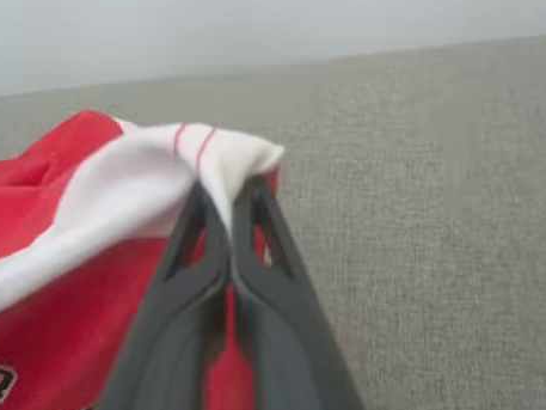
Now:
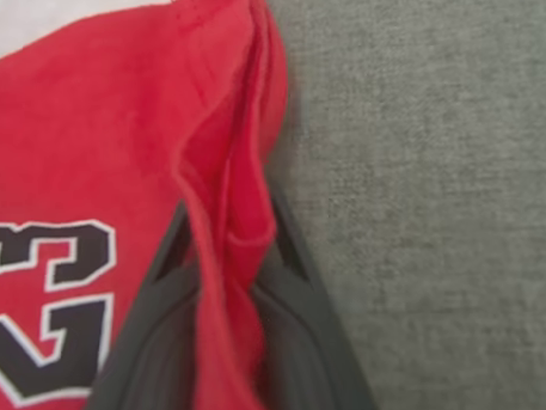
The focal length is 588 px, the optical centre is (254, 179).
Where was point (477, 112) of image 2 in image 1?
[459, 210]
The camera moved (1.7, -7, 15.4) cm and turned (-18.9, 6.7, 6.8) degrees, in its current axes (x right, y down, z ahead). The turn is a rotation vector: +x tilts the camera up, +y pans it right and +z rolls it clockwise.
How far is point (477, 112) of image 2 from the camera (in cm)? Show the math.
Match in image 1: (459, 210)
Lens distortion: small
With the camera's turn undone = (459, 210) rotated by (18.9, -6.7, -6.8) degrees = (382, -7)
Shift in y = -7 - 112 = -119 px
Pixels from centre = -7 - 179 = -186 px
Depth = (focal length * move down - pixels from centre * move ahead) / shift = (588 * (-7) - (-186) * 15.4) / (-119) = (-4116 - (-2864.4)) / (-119) = -1251.6 / (-119) = 10.5 cm
